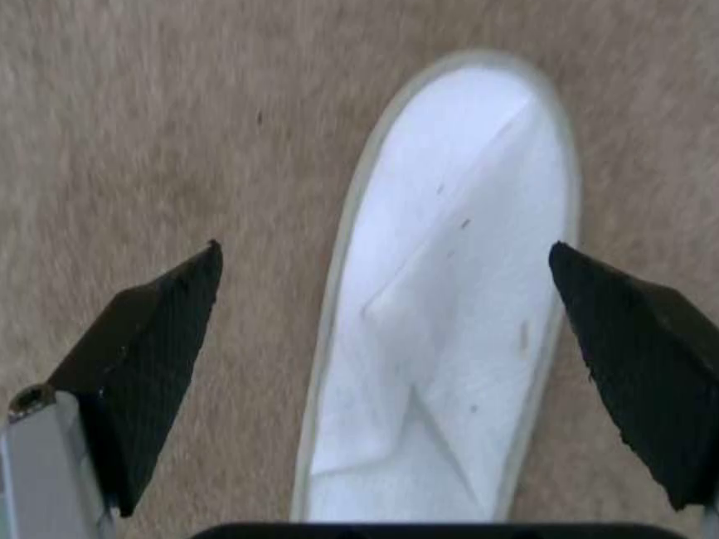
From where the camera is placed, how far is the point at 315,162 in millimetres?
209

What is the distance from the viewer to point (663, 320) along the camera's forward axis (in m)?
0.08

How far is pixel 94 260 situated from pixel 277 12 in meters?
0.14

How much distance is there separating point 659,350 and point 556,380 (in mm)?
113

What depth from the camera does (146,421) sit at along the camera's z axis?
0.264ft

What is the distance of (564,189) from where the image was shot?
201mm

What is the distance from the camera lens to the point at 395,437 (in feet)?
0.55

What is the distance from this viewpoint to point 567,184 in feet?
0.67

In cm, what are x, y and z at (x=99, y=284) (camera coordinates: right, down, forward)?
(-13.0, 0.6, 19.7)

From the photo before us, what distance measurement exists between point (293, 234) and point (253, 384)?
0.190ft

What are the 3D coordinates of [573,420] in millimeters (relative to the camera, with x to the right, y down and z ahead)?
(99, 52, 185)

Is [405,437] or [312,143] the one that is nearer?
[405,437]

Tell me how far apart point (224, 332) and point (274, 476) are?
55mm

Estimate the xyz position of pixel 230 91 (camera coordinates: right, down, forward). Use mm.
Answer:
(-70, -73, 216)

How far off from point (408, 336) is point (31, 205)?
0.658ft

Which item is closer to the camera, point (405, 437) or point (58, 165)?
point (405, 437)

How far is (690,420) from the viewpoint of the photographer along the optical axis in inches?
3.03

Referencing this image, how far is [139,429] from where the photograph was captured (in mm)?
78

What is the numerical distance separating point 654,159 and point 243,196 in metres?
0.21

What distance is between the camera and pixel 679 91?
0.22 m
